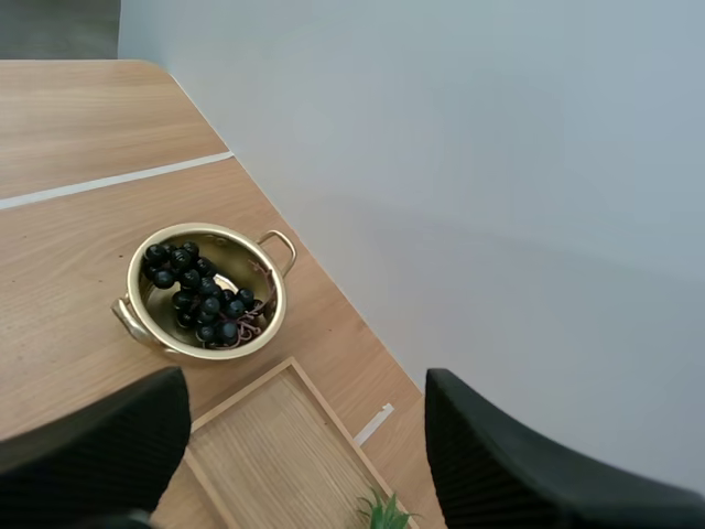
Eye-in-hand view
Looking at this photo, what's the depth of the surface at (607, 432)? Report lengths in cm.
About 45.5 cm.
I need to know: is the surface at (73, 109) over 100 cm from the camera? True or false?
False.
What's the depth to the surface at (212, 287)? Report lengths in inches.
Around 18.1 in.
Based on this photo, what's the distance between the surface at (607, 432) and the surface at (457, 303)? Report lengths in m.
roughly 0.209 m
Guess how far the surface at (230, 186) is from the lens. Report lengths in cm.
Maybe 64.2 cm.
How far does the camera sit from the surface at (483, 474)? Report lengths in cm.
7.5 cm or so.
